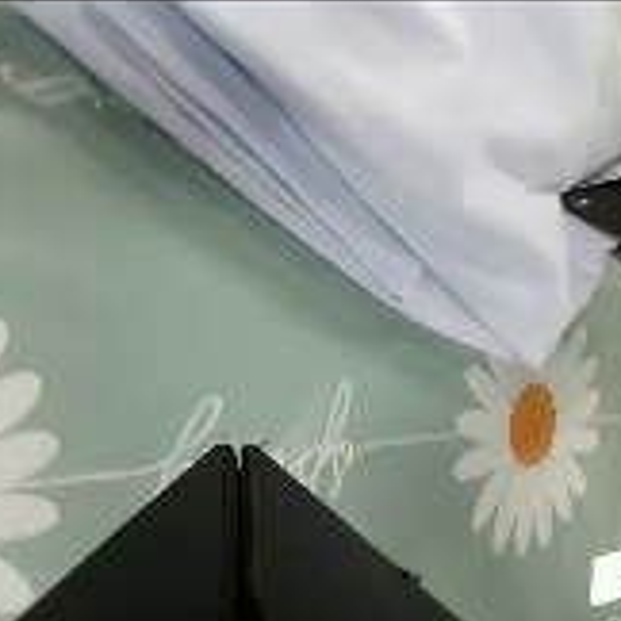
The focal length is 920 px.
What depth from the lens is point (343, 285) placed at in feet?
1.15

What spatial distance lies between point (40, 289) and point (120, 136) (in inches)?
2.14

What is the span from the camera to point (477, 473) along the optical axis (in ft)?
1.35

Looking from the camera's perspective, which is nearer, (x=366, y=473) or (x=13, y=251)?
(x=13, y=251)

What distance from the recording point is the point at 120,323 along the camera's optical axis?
0.934ft

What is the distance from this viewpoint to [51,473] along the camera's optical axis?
0.886 ft

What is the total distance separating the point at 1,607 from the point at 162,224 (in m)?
0.13

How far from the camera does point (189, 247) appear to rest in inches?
11.88

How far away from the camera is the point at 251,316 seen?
0.32 metres

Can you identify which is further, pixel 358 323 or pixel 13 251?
pixel 358 323

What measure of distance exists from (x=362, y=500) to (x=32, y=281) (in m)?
0.16

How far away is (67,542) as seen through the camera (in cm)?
27.4

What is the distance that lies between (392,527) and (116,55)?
21.3 centimetres

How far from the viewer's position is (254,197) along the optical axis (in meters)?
0.32

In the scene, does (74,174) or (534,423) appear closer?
(74,174)

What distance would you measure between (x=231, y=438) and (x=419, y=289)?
90mm

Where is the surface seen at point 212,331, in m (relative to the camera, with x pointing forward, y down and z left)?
(0.309, 0.007, 0.033)

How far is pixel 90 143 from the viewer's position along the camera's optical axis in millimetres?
275

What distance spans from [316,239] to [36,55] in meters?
0.12

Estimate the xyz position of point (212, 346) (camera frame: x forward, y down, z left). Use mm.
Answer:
(310, 12, 33)

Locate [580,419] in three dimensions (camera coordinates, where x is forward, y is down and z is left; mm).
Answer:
(471, 55, -135)
